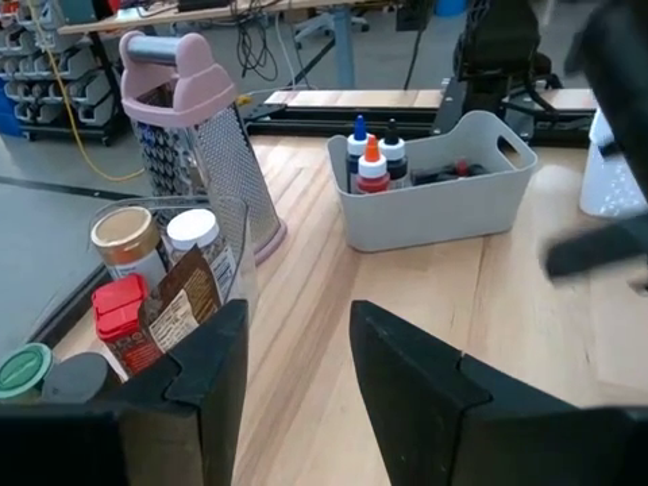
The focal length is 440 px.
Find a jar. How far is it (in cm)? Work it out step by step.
Pixel: (124, 234)
Opposite edges: (105, 263), (159, 236)
Span in pixels = √((159 - 105)² + (263 - 236)²) = 60 px
Actual span ≈ 5.4 cm
Depth = focal length · actual span / span in pixels = 440 · 5.4 / 60 = 39.6 cm
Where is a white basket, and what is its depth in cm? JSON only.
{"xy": [463, 208], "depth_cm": 43.8}
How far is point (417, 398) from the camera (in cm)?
7.0
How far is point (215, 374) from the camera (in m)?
0.069
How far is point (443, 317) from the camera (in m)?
0.395
